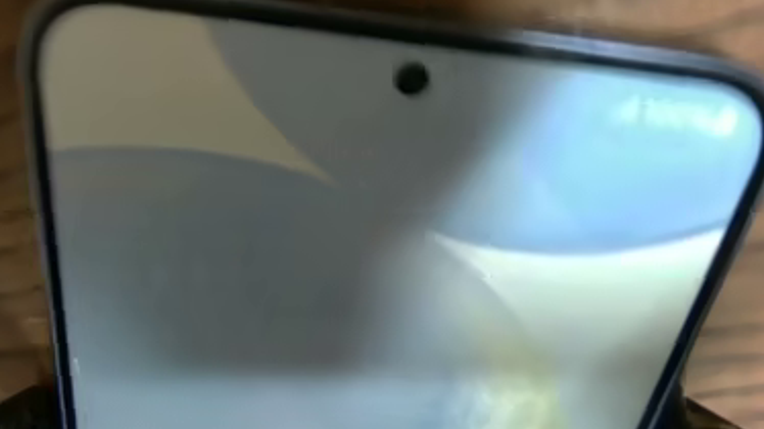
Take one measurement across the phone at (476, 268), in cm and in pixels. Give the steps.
True size ≈ 8.1 cm
Endpoints: (45, 268), (726, 268)
Size in the image = 726 - 45 = 681 px
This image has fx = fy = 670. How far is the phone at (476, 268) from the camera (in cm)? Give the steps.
Distance = focal length × true size / size in the image = 670 × 8.1 / 681 = 8.0 cm
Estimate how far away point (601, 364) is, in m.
0.084
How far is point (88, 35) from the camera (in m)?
0.067
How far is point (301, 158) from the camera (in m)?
0.072
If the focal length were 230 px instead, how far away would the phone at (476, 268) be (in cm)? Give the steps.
Distance = focal length × true size / size in the image = 230 × 8.1 / 681 = 2.7 cm
